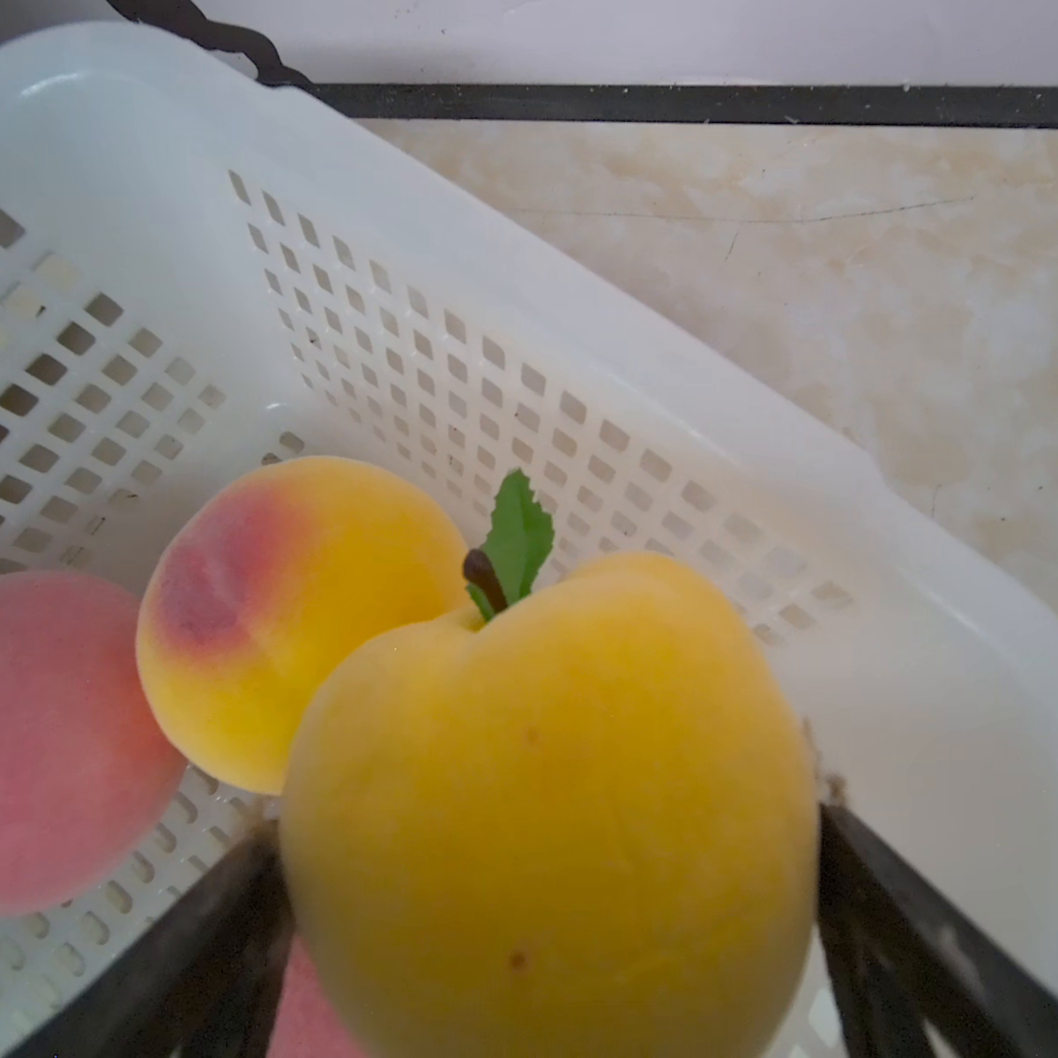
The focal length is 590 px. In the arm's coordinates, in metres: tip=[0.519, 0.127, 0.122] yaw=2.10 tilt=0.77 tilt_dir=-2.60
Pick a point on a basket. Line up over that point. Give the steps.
Basket: pixel (913, 641)
Where the gripper would land: (555, 849)
Error right in the image ≈ 0.065 m
Error up in the image ≈ 0.032 m
Image right, in the arm's axes = (cos(yaw), sin(yaw)) = (cos(2.10), sin(2.10)) = (-0.505, 0.863)
Image up, in the arm's axes = (-sin(yaw), cos(yaw)) = (-0.863, -0.505)
Move = error right × image right + error up × image up = 0.065 × (-0.505, 0.863) + 0.032 × (-0.863, -0.505) = (-0.060, 0.040) m
New position = tip + move = (0.519, 0.127) + (-0.060, 0.040) = (0.459, 0.167) m
Length of the move = √((-0.060)² + 0.040²) = 0.072 m
Already lined up (within 0.02 m)? 0.072 ≥ 0.02, so no
